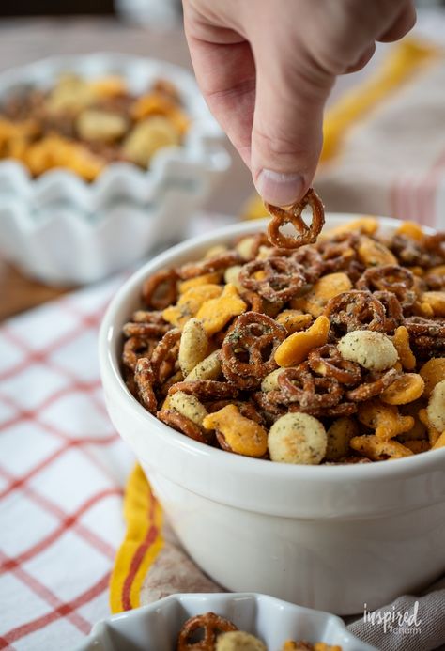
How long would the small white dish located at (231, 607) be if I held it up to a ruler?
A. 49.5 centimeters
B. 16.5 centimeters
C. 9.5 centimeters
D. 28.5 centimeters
C
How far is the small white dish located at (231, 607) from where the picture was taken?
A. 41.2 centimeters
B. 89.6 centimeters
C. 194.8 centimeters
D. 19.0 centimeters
A
